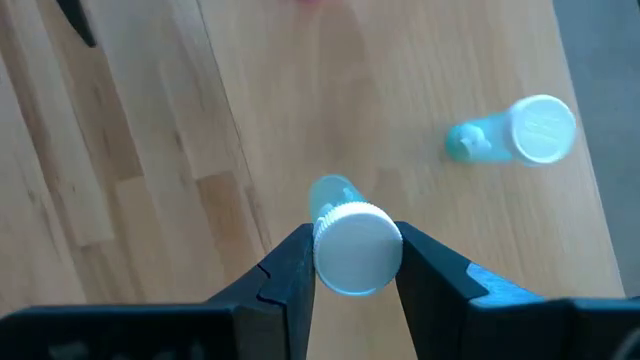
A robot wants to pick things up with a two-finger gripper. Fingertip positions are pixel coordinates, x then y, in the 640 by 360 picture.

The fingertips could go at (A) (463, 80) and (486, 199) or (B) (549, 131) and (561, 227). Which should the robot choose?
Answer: A

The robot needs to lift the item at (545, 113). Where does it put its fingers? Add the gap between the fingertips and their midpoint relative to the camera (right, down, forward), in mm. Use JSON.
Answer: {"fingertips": [[491, 85], [502, 185]], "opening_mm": 48, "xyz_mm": [82, -21, 155]}

